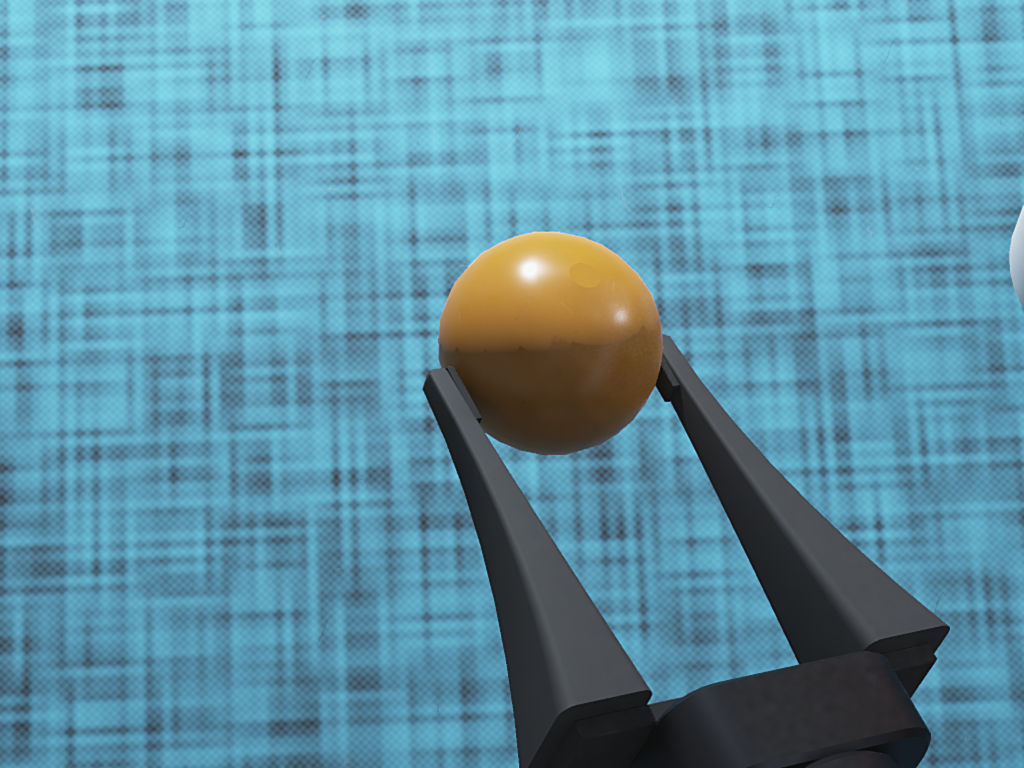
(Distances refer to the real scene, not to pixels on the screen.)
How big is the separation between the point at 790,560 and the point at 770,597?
0.016m

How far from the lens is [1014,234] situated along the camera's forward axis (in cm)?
116.8

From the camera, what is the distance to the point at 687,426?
1002 millimetres

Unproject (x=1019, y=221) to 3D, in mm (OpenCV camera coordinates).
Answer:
(163, -52, 1157)

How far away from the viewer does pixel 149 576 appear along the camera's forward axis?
1.140 metres

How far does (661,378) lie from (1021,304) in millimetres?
206

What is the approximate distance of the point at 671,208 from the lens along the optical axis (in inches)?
46.66

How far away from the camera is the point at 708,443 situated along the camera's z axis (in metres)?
0.994

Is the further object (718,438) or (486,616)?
(486,616)

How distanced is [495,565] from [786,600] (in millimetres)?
84

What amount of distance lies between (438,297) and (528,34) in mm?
99

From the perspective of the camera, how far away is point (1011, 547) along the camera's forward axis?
45.14 inches

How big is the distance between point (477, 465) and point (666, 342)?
0.084 metres

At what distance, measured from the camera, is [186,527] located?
1.146 meters

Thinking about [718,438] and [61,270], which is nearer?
[718,438]

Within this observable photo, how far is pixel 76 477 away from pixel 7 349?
0.050 metres

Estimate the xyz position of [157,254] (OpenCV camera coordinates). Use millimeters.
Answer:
(-116, -42, 1178)

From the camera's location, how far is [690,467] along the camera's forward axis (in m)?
1.155

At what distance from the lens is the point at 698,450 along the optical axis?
0.999m

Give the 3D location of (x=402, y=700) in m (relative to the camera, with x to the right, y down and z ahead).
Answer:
(-0.034, 0.099, 1.127)

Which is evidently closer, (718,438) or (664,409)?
(718,438)
